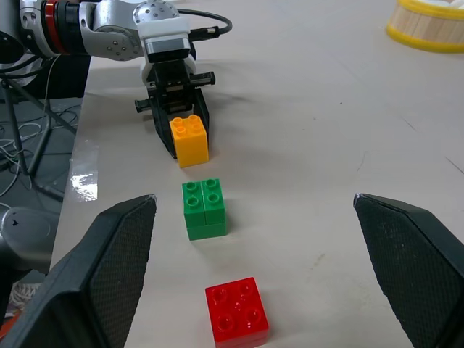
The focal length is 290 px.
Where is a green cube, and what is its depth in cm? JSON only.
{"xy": [201, 210], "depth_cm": 21.2}
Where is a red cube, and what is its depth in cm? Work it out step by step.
Location: (237, 312)
Opposite edges: (211, 321), (264, 309)
Span in pixels = √((264 - 211)² + (321 - 309)²) = 54 px
True span ≈ 3.1 cm
Depth = focal length · true span / span in pixels = 290 · 3.1 / 54 = 16.6 cm
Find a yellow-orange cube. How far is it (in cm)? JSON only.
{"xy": [189, 140], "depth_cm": 27.2}
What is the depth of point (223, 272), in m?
0.213
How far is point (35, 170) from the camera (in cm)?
115.4
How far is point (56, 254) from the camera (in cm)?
22.9
